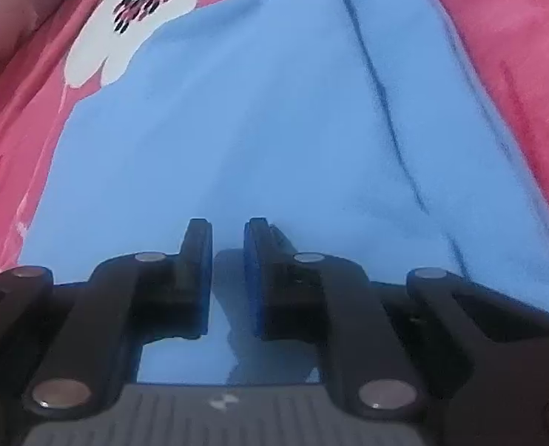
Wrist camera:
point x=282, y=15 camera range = 212 millimetres
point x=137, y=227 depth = 199 millimetres
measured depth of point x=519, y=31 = 153 millimetres
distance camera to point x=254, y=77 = 192 millimetres
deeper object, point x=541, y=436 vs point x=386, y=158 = point x=386, y=158
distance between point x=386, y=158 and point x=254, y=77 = 74 millimetres
